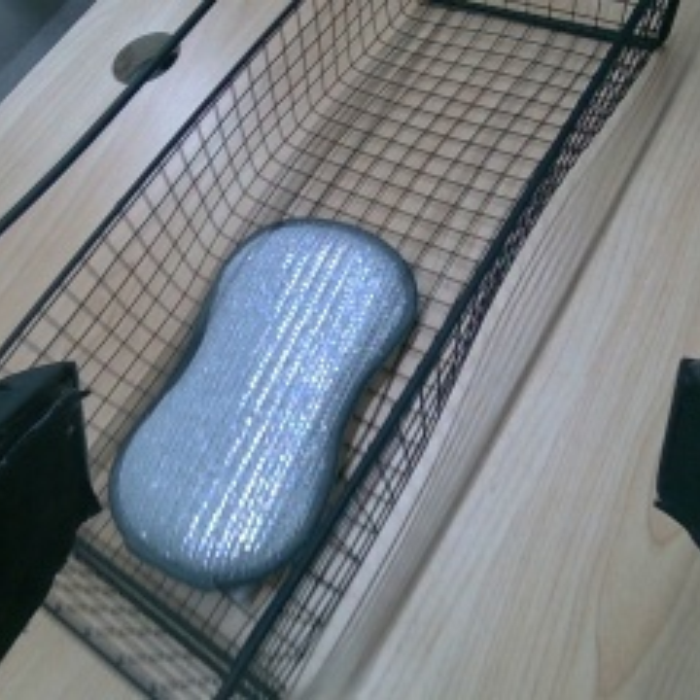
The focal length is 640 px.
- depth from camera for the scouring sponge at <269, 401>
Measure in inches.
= 10.5
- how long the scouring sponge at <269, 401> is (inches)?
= 6.7
